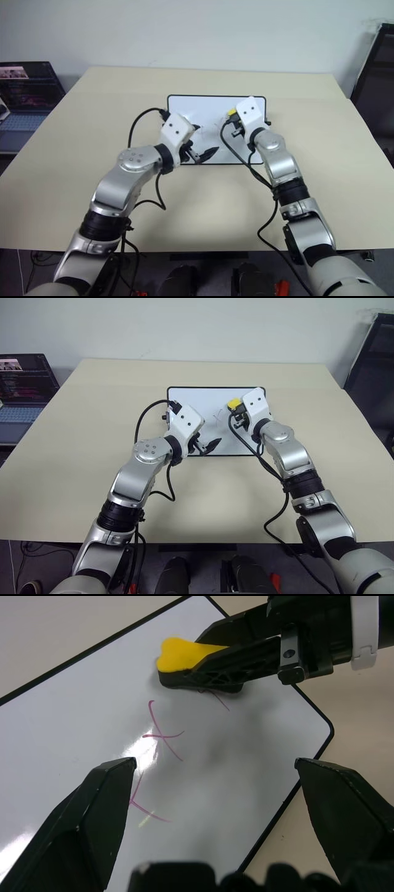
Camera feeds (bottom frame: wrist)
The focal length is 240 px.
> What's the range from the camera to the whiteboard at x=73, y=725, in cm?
~17.2 cm
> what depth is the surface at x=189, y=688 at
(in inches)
~8.3 in
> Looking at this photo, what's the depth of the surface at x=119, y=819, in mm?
~84 mm
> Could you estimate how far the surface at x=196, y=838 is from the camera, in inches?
~6.8 in
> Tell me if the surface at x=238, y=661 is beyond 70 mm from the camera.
yes
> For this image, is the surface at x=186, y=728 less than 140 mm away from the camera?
no
